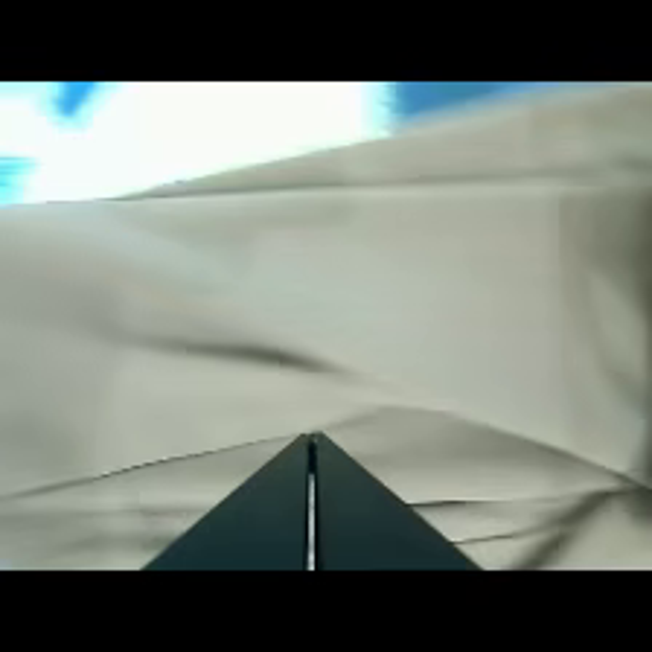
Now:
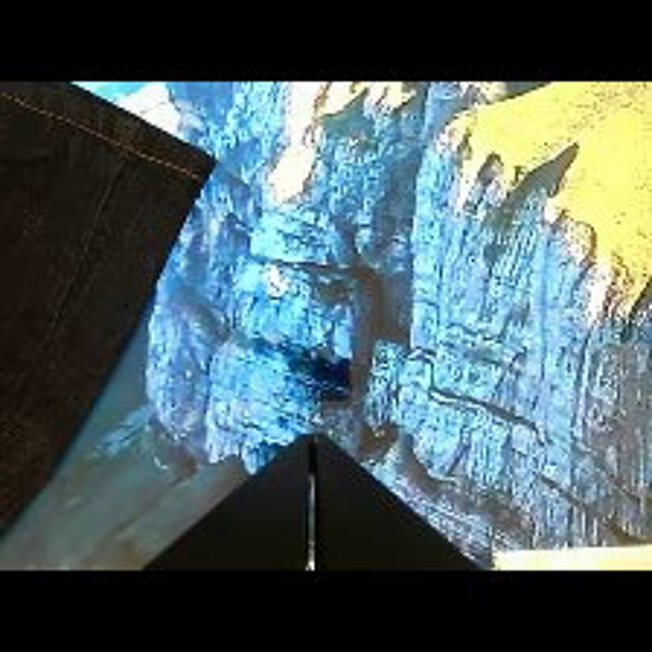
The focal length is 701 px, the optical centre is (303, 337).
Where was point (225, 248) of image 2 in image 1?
out of view
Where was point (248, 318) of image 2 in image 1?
out of view
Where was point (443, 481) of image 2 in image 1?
out of view
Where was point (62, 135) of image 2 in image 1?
out of view
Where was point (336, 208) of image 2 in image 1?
out of view
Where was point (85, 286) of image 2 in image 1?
out of view
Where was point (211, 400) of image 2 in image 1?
out of view
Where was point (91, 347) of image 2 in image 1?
out of view
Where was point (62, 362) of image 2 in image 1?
out of view
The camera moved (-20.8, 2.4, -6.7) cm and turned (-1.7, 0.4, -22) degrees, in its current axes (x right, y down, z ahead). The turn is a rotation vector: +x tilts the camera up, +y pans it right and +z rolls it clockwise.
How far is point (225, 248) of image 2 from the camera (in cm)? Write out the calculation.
Same point in image 1: out of view, so can't triangulate
Depth ≈ 36.7 cm
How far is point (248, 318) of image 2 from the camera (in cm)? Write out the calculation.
Same point in image 1: out of view, so can't triangulate
Depth ≈ 37.0 cm
